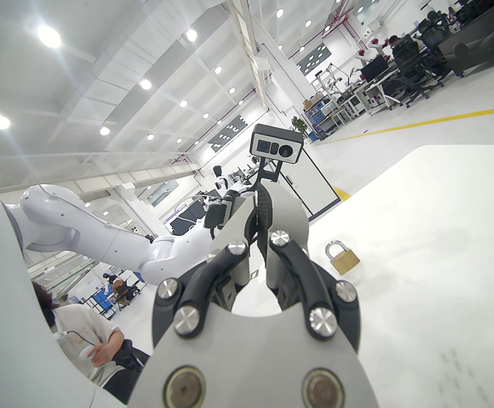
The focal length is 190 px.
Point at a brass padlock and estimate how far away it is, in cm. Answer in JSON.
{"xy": [345, 259], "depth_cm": 32.7}
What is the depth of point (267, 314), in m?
0.380
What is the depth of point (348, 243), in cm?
38.8
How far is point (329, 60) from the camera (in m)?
5.546
